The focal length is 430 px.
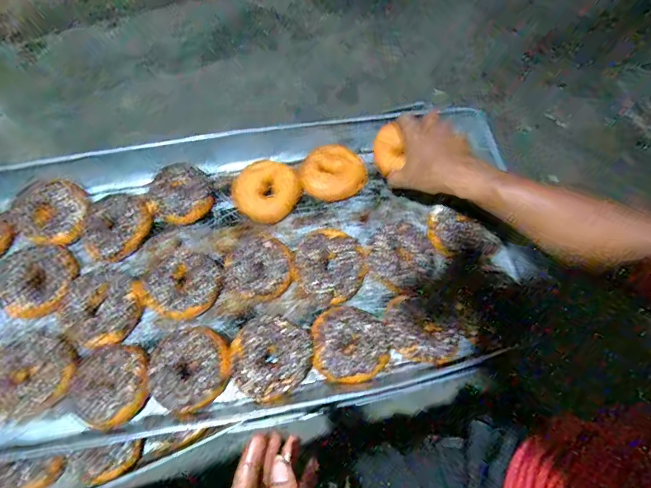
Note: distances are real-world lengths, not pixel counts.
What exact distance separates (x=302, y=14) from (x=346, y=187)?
0.609 metres

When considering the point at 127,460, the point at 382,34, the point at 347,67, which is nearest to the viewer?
the point at 127,460

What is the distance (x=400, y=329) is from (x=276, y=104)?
2.875 ft

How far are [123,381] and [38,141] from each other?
950 mm

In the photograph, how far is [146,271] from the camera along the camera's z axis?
0.571 metres

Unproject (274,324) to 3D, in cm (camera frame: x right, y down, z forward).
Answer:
(-6.3, 10.1, 53.6)

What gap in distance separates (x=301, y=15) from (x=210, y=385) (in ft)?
2.940

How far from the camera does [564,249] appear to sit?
17.64 inches

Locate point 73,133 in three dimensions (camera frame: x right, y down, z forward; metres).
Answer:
(-0.695, -0.305, 1.180)

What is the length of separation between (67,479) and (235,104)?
0.989 m

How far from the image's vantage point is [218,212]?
0.639m

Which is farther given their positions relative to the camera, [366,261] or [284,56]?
[284,56]

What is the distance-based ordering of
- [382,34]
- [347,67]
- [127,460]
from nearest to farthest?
[127,460]
[382,34]
[347,67]

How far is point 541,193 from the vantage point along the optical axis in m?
0.458

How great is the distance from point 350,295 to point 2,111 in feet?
3.574

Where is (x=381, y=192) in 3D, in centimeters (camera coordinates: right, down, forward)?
(8.7, -8.0, 66.4)

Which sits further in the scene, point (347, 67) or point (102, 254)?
point (347, 67)

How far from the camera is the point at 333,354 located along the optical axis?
52.2 cm

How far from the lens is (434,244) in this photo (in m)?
0.611

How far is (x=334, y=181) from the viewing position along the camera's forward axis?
2.122ft

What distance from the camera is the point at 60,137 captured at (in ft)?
3.847

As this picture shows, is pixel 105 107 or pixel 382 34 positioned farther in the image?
pixel 105 107

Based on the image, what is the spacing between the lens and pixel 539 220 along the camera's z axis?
1.505ft
